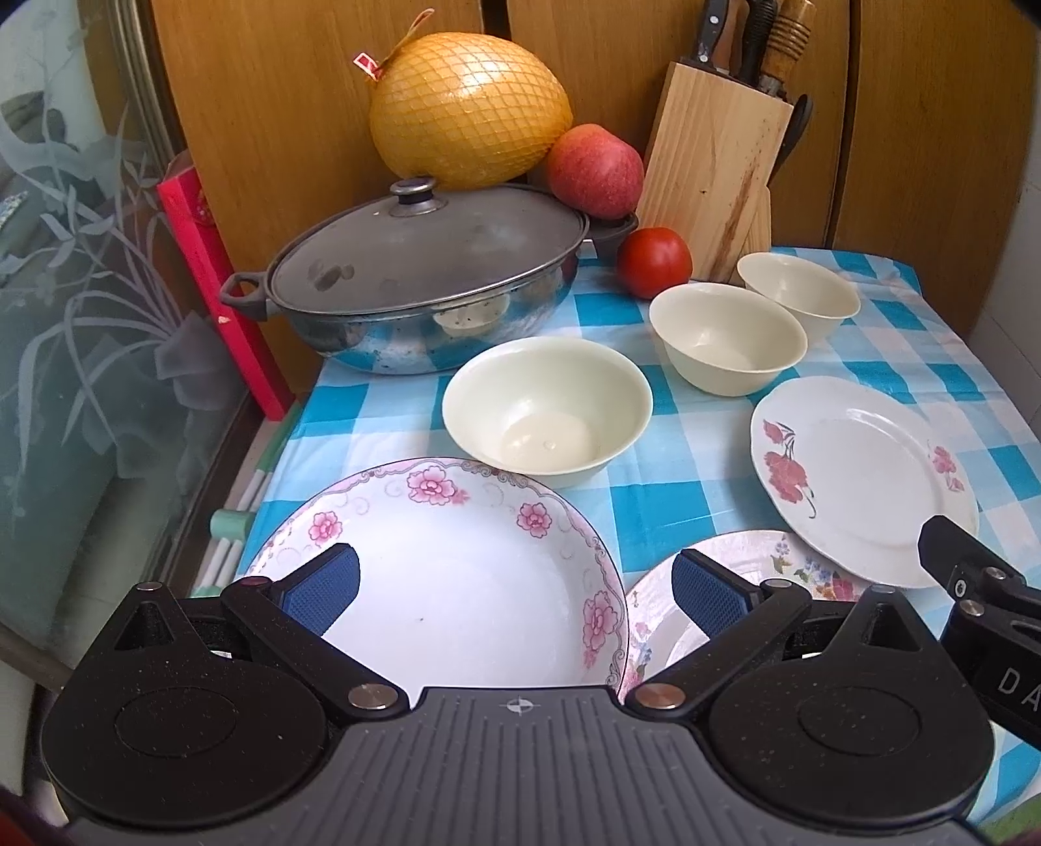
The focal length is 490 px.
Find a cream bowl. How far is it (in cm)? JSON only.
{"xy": [547, 407], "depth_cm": 31.4}
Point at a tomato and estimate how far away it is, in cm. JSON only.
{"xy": [654, 261], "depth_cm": 38.4}
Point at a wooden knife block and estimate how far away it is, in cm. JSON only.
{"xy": [713, 170], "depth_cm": 36.0}
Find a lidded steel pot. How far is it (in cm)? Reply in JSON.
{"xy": [417, 287], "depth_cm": 28.8}
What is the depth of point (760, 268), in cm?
38.8
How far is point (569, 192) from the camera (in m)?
0.349
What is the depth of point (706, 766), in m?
0.045
